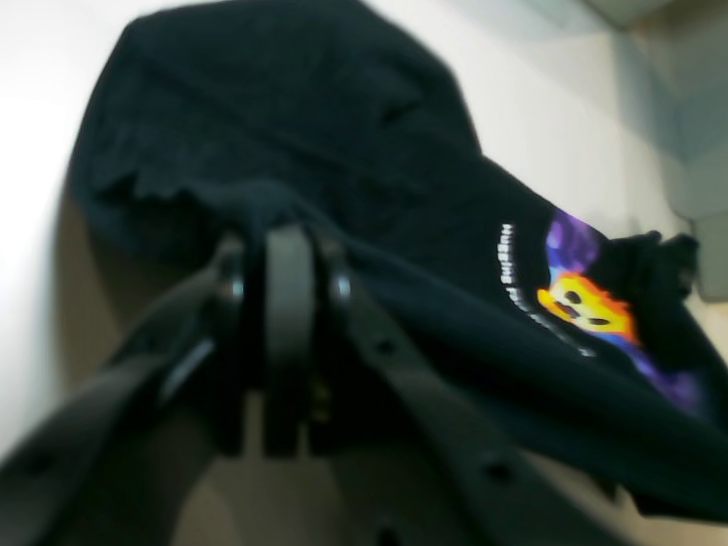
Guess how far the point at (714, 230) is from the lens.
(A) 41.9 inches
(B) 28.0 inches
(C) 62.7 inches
B
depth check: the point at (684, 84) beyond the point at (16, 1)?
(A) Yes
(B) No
A
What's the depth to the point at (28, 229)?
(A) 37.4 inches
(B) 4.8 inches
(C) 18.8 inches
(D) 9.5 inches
D
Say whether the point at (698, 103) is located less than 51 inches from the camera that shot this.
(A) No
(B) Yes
B
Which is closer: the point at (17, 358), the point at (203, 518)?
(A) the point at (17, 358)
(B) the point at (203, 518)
A
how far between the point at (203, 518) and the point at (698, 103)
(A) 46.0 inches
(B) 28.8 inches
B
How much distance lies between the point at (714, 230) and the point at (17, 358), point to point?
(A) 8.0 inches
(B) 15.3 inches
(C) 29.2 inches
C
